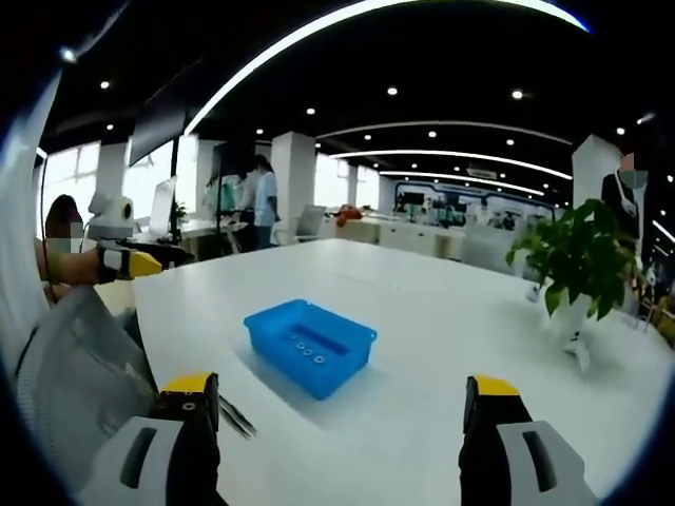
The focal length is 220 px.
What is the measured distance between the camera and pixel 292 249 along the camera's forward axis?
1028mm

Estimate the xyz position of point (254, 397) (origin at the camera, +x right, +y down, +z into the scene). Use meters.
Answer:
(-0.106, 0.160, 0.228)

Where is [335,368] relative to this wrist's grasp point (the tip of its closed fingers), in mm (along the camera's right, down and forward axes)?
(-9, 53, 114)

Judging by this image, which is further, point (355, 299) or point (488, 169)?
point (488, 169)

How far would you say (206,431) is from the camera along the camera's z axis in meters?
0.06

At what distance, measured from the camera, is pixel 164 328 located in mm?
323

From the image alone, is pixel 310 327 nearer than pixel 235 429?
No

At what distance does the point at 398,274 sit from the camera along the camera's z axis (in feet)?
2.46

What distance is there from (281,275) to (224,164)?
157.2 centimetres

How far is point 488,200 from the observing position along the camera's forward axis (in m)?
4.04

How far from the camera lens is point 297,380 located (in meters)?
0.26

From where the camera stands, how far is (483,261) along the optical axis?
1.41 metres

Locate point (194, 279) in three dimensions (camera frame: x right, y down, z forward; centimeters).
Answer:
(-44.6, 3.4, 57.8)

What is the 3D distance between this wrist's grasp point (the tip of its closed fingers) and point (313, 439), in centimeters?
13.4

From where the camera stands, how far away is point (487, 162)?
3846 mm

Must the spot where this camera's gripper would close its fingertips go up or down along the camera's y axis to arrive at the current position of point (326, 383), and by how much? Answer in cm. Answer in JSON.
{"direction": "down", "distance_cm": 6.9}

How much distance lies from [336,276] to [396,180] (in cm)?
559.7

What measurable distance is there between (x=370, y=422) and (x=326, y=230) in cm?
310.2

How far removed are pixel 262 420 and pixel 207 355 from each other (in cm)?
15.2

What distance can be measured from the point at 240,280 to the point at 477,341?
617 mm

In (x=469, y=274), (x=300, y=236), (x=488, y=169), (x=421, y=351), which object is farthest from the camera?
(x=488, y=169)

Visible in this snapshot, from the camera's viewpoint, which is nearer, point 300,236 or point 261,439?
point 261,439

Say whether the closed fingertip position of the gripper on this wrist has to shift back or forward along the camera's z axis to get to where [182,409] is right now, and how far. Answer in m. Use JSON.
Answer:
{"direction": "back", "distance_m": 0.066}

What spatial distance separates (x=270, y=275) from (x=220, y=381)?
44.4 centimetres

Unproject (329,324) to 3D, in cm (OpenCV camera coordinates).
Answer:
(-1.7, 9.0, 35.3)

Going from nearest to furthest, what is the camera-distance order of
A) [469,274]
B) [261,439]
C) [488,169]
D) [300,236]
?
1. [261,439]
2. [469,274]
3. [300,236]
4. [488,169]

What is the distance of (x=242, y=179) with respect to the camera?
5.908 ft
